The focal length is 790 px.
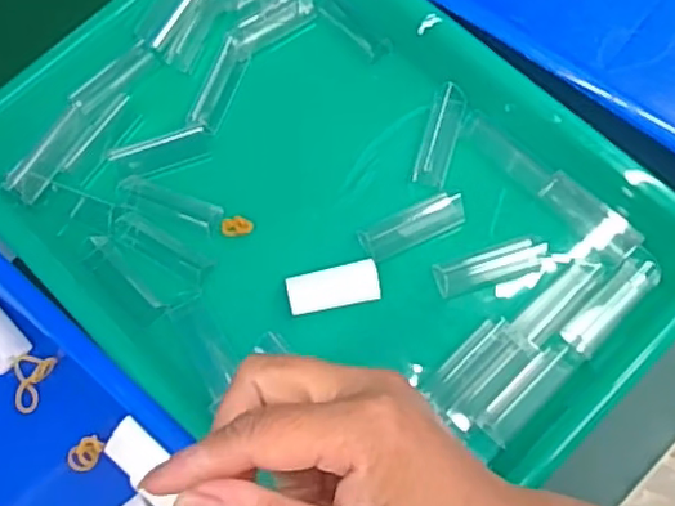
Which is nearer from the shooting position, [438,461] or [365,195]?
[438,461]

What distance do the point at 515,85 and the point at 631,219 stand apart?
0.298 feet

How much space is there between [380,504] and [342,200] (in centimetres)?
21.4

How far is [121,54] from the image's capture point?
17.29 inches

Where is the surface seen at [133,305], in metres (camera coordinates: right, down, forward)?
(-0.103, 0.027, 0.391)

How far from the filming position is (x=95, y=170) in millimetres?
423

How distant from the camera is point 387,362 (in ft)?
1.29

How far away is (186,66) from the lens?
0.45 meters

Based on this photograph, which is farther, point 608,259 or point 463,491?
point 608,259

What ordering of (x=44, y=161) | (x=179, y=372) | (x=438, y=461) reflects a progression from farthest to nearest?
(x=44, y=161), (x=179, y=372), (x=438, y=461)

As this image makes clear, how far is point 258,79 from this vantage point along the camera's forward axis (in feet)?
1.47

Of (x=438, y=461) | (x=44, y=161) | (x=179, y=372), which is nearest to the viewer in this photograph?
(x=438, y=461)

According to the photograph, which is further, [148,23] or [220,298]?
[148,23]

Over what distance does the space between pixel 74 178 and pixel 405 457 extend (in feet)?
0.87

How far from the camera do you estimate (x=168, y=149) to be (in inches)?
17.01

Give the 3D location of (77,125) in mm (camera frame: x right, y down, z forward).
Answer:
(-142, -70, 423)

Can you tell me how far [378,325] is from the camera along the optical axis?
0.40 metres

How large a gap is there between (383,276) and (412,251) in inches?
0.80

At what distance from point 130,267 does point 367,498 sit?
0.21 m

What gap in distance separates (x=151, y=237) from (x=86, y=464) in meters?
0.12

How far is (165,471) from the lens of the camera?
0.828 ft

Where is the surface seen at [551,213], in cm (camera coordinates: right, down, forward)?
(10.8, -2.0, 40.7)

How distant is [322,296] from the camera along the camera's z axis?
0.39 meters
